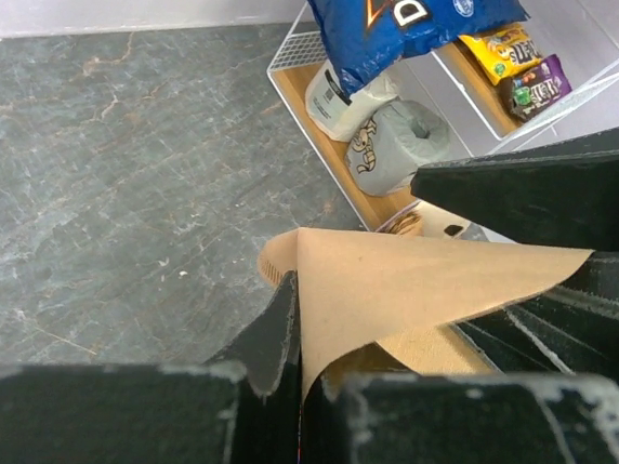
<question>Please tell me whether the spot at pixel <152, 1> or the filter near <407, 279> is farther from the camera.</question>
<answer>The spot at pixel <152, 1> is the more distant one.</answer>
<question>Depth of the spot at pixel <311, 288> from the viewer (millimeters)?</question>
<answer>Maybe 121 mm.</answer>
<question>Report the depth value at the spot at pixel <22, 420>. Report lengths in millimeters.</question>
<answer>Around 32 mm.</answer>
